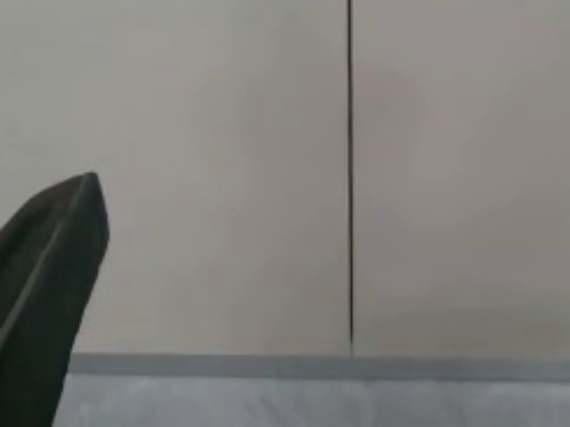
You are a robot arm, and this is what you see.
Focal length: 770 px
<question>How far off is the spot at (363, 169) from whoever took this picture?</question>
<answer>It's 60.0 centimetres away.</answer>
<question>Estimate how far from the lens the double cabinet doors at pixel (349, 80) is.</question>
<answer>About 54.6 centimetres from the camera.</answer>
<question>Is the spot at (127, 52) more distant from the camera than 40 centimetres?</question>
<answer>Yes</answer>
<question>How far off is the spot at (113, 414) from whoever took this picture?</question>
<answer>Around 87.7 centimetres.</answer>
